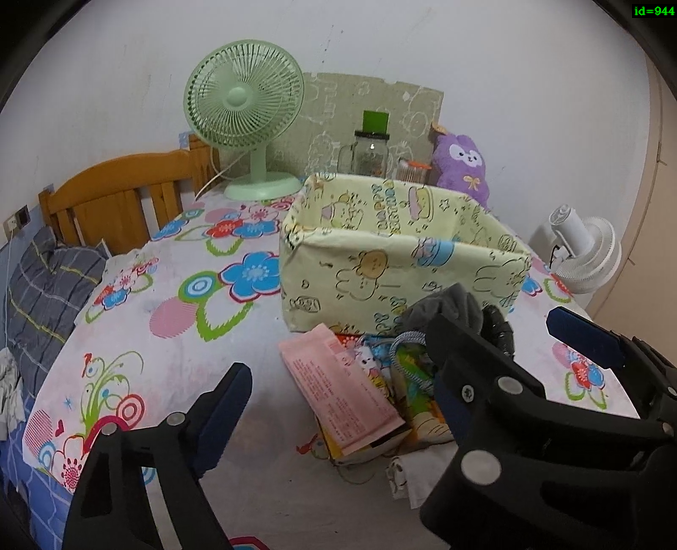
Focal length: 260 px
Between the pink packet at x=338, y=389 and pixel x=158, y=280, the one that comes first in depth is the pink packet at x=338, y=389.
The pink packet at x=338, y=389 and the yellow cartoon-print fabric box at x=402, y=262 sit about 9.1 cm from each other.
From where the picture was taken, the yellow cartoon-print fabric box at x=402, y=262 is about 16.9 cm away.
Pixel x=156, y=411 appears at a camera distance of 14.6 cm.
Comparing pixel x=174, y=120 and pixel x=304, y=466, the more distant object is pixel x=174, y=120.
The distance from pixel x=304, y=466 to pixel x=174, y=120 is 79.3 cm.
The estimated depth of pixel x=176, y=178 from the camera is 55.4 cm.
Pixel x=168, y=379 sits 17.0 cm from the camera.
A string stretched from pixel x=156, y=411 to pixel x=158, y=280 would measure 18.1 cm.
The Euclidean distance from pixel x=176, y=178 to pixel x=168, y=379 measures 62.7 cm.
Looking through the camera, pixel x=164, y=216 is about 62.5 cm away.
